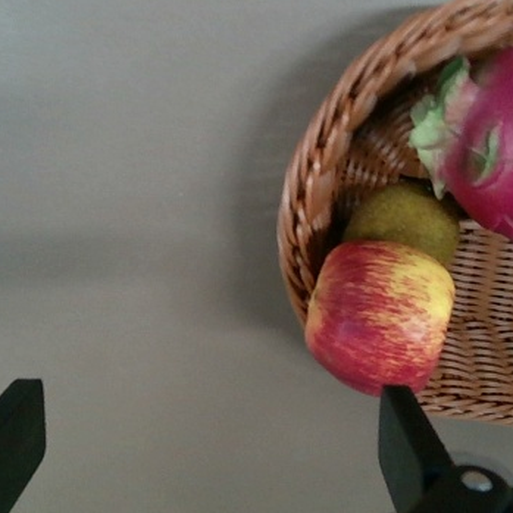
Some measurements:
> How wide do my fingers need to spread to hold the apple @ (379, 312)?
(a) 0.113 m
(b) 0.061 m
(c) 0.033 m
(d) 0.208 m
(b)
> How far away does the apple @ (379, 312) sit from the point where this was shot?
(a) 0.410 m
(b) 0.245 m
(b)
